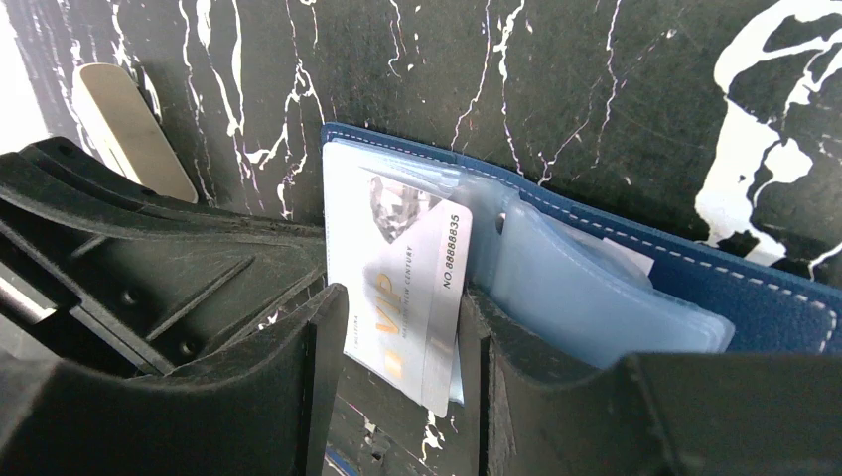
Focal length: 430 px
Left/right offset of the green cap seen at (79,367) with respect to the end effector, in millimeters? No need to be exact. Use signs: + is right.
no green cap in view
